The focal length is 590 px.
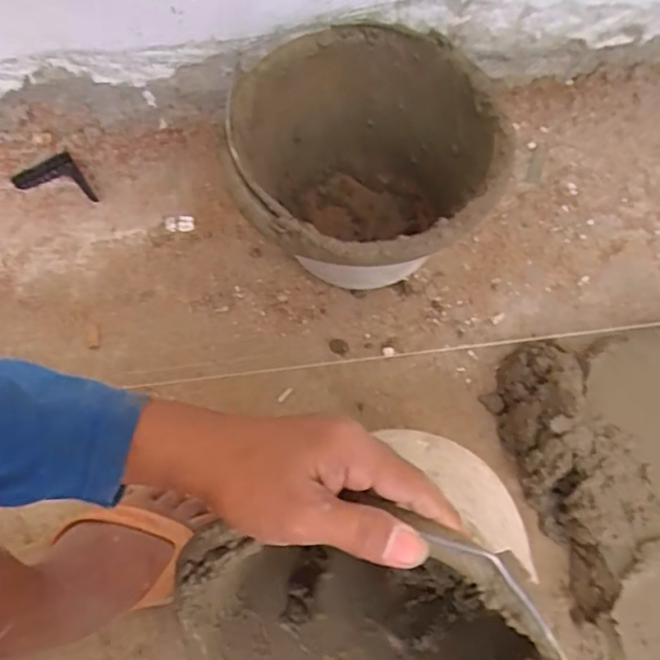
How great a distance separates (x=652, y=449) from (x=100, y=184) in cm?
68.3

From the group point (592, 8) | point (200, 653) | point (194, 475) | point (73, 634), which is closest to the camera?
point (194, 475)

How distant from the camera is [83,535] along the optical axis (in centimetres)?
50.4

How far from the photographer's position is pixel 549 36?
0.680 m

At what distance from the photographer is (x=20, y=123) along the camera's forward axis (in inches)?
29.93

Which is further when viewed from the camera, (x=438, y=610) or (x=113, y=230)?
(x=113, y=230)

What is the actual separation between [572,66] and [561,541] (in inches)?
22.45

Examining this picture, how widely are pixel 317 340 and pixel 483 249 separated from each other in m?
0.217

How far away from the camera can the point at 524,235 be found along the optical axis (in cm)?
67.5

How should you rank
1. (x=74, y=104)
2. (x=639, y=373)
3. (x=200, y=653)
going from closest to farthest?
(x=200, y=653), (x=639, y=373), (x=74, y=104)

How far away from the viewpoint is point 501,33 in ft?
2.183

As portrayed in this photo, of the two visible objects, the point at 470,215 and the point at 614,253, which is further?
the point at 614,253

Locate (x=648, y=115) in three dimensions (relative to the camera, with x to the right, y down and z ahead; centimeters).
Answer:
(40.9, -27.5, 75.4)

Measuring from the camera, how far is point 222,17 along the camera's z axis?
0.656 metres

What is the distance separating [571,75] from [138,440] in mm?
723

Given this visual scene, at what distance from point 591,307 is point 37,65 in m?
0.670

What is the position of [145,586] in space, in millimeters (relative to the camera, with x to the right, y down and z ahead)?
(-148, 206, 472)

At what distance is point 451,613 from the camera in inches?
19.04

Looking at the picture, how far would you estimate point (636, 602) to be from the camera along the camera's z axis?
1.539 feet

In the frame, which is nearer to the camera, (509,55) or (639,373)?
(639,373)

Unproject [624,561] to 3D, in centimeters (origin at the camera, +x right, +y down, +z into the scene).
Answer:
(24.4, 19.1, 48.8)

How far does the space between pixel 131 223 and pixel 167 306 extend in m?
0.131

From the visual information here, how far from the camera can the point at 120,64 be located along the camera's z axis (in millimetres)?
663
